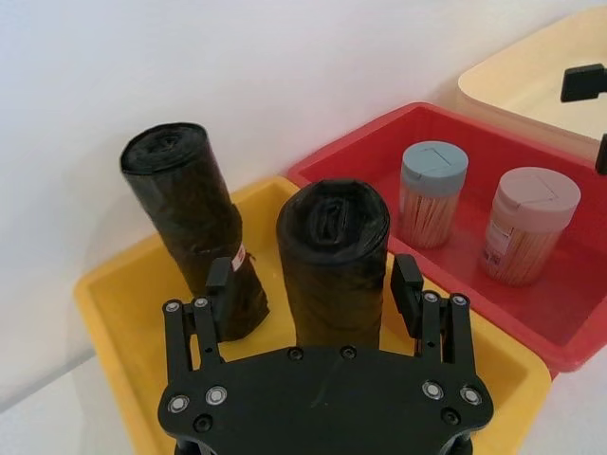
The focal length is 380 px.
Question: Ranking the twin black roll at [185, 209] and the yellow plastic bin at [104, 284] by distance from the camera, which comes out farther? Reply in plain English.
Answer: the yellow plastic bin

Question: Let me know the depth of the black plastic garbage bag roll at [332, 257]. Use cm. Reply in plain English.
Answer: 12.3 cm from the camera.

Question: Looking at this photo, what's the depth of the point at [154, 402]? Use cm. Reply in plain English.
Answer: Looks like 21.3 cm.

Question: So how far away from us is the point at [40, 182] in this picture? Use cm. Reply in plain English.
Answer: Estimated at 21.6 cm.

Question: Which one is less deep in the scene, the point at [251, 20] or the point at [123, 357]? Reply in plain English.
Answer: The point at [123, 357] is in front.

